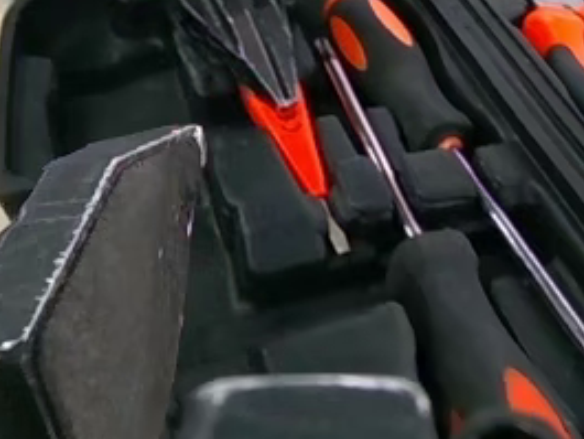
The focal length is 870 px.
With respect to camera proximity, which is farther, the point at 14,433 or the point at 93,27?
the point at 93,27

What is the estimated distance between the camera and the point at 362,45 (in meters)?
0.276

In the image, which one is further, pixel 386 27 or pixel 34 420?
pixel 386 27

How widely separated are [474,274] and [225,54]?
105mm

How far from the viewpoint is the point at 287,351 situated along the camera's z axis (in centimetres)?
19.9

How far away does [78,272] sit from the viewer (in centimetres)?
6.9

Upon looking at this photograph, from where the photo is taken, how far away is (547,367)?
0.199m

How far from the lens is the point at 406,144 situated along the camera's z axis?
25.4cm

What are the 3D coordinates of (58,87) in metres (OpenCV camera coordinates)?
(-0.072, -0.042, 0.281)

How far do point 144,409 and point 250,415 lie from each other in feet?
0.104

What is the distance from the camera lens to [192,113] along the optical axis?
0.274m

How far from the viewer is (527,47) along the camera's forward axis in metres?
0.263

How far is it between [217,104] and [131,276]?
189 mm

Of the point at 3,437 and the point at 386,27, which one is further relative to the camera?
the point at 386,27

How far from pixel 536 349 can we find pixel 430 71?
0.102m

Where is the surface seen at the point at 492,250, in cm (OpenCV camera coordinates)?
(5.3, 0.8, 22.6)

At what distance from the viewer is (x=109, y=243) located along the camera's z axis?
74 mm

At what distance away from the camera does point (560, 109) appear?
24.3cm

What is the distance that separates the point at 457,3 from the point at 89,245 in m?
0.243

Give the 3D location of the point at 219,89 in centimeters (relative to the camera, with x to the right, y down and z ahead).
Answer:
(-2.1, -4.0, 26.4)
